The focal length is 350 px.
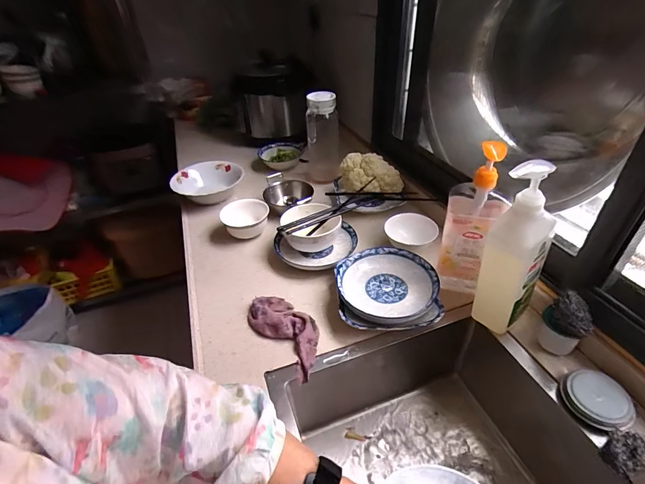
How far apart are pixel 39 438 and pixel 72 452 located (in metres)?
0.026

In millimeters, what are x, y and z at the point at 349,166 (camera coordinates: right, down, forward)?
(70, -195, 900)

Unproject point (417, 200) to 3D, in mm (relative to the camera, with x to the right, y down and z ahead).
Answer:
(232, -102, 851)

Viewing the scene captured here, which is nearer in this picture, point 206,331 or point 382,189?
point 206,331

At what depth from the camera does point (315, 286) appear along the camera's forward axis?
2.295 feet

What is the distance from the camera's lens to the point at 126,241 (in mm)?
1504

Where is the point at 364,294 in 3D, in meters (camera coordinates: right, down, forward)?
(0.077, 0.096, 0.633)

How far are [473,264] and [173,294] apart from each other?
149.0 centimetres

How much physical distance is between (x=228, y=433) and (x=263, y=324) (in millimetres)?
319

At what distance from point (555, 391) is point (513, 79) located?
982 millimetres

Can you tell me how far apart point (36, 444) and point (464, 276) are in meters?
0.615

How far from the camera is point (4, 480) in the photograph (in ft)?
0.587

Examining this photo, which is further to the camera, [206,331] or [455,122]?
[455,122]

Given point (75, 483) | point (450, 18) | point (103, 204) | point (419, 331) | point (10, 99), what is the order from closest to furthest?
point (75, 483) < point (419, 331) < point (450, 18) < point (10, 99) < point (103, 204)

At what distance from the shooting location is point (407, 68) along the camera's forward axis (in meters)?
0.936

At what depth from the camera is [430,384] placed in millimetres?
715

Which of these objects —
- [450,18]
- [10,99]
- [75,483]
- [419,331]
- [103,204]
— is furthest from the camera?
[103,204]

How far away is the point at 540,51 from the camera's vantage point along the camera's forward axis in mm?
1069

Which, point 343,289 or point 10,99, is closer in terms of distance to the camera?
point 343,289

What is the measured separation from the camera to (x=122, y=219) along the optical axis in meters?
1.475

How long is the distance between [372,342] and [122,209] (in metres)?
1.317

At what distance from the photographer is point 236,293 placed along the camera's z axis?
2.260 ft

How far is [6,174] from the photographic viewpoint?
1.357m
